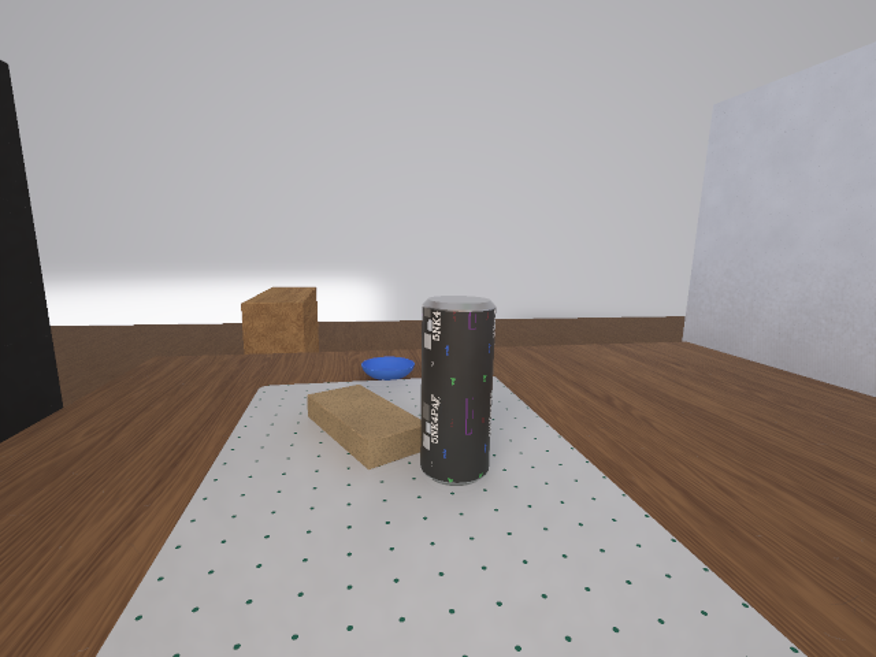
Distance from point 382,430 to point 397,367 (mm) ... 251
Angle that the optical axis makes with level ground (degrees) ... 11
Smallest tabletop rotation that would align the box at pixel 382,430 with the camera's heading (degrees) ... 38
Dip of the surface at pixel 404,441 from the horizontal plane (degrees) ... 90
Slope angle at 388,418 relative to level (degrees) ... 0
